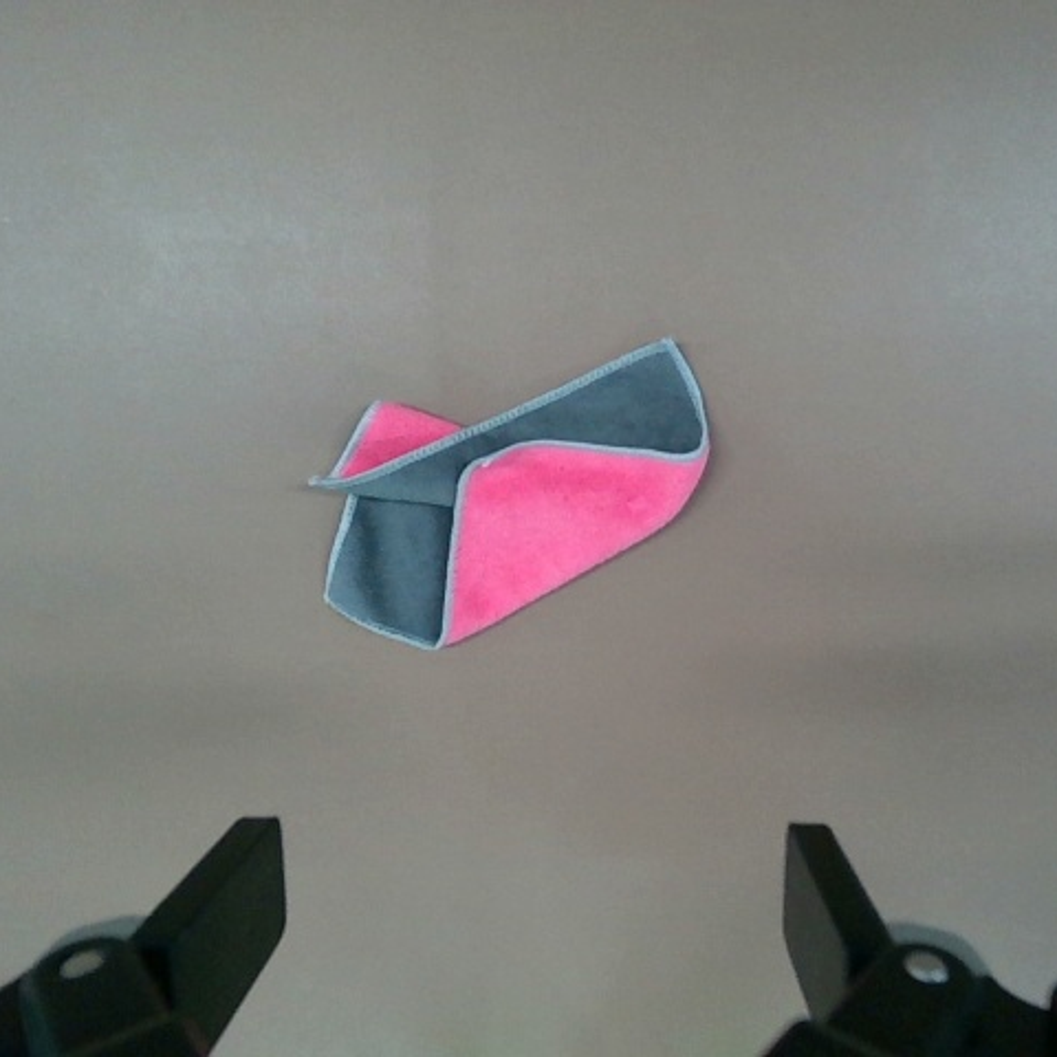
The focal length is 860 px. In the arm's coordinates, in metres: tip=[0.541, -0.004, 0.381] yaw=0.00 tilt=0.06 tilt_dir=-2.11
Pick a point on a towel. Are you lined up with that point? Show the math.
Towel: pixel (465, 522)
Going straight down, the gripper lands at: (595, 526)
Offset right in the picture ≈ -0.080 m
Offset up in the picture ≈ 0.004 m
Picture right, in the arm's axes = (cos(yaw), sin(yaw)) = (cos(0.00), sin(0.00)) = (1.000, 0.000)
Picture up, in the arm's axes = (-sin(yaw), cos(yaw)) = (0.000, 1.000)
Move = offset right × picture right + offset up × picture up = -0.080 × (1.000, 0.000) + 0.004 × (0.000, 1.000) = (-0.080, 0.004) m
New position = tip + move = (0.541, -0.004) + (-0.080, 0.004) = (0.461, 0.000) m
Length of the move = √((-0.080)² + 0.004²) = 0.080 m
Lined up (within 0.02 m)? 0.080 ≥ 0.02, so no
